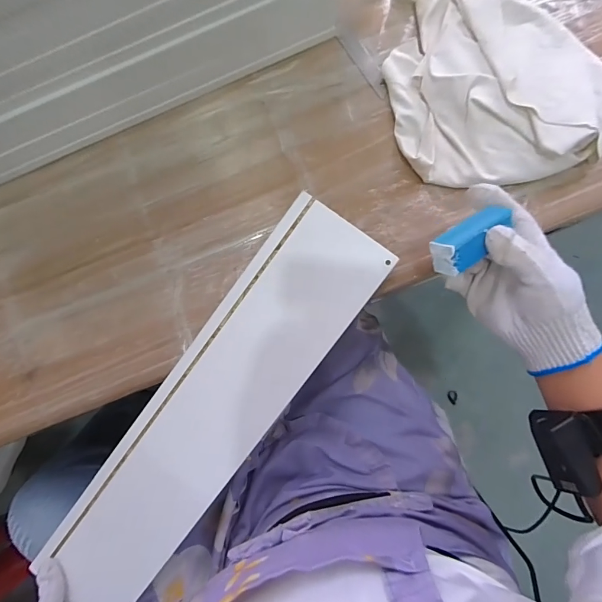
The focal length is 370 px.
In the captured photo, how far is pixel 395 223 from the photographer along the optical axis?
1.358 ft

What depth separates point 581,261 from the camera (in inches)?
46.63

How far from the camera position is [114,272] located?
424 mm

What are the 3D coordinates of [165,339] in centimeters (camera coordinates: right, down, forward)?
(-14.9, 4.2, 40.5)

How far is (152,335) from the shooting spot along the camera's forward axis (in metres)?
0.408

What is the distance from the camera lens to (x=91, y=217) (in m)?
0.428

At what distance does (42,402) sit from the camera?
40.8cm

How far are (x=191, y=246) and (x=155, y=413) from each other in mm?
187

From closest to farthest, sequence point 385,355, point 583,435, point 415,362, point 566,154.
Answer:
point 583,435 < point 566,154 < point 385,355 < point 415,362

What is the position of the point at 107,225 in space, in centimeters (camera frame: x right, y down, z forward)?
(-22.4, -8.7, 42.8)

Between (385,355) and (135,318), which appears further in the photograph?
(385,355)

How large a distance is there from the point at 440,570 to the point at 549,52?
47.5cm

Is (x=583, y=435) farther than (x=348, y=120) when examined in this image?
No

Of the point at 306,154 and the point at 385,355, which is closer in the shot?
the point at 306,154

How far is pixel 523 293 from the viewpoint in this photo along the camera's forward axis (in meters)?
0.322

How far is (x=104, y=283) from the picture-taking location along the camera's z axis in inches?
16.64

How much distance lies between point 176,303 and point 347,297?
0.616 ft

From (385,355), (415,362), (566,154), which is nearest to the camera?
(566,154)

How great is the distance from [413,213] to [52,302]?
16.50 inches

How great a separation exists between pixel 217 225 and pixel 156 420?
0.226 meters

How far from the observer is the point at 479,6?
404 mm

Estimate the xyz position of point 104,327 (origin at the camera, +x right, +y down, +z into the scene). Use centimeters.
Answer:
(-22.6, 3.1, 41.9)

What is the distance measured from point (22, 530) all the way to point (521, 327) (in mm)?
613
